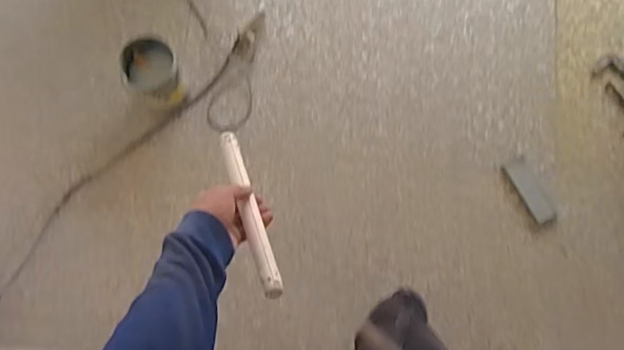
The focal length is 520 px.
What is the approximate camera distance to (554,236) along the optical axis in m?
1.592

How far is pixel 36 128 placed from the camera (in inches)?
67.60

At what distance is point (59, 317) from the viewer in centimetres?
155.3

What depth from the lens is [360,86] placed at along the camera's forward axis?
171.9 cm

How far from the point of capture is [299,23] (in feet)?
5.763

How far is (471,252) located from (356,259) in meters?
0.352

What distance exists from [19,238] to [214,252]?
131.0cm

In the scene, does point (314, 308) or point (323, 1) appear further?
point (323, 1)

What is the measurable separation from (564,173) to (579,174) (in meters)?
0.046

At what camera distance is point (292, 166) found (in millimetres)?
1660

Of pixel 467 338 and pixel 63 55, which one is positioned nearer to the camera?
pixel 467 338

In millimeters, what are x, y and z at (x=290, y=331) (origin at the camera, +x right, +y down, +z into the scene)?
(-63, 470, 1567)

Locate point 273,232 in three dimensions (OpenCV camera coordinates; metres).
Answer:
(-0.120, 0.177, 1.609)

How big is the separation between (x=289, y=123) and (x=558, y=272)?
0.940 meters

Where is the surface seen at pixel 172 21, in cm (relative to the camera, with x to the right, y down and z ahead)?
(-47.6, -52.5, 179.1)

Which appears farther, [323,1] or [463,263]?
[323,1]

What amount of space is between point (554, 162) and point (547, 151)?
40 mm

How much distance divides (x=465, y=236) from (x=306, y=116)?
62.6 centimetres

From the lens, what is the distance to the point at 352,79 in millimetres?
1723

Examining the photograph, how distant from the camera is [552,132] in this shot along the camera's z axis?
65.18 inches

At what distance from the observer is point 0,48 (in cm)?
177.7
